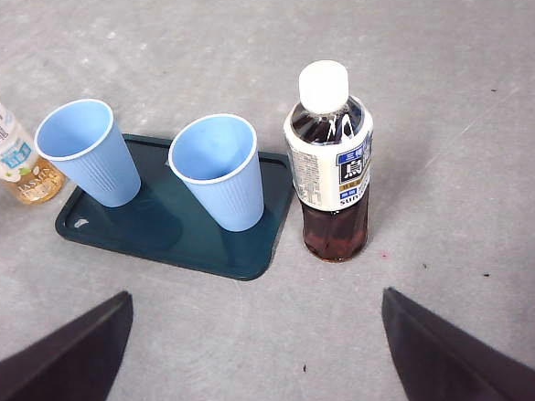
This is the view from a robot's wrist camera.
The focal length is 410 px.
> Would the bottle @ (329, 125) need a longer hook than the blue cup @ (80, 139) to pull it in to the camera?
no
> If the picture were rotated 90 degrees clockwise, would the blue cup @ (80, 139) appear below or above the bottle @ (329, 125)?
above
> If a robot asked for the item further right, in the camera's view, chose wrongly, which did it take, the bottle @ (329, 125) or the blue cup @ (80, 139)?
the blue cup
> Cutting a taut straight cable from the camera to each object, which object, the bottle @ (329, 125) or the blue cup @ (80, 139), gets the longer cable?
the blue cup
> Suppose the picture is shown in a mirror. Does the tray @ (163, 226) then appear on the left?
no
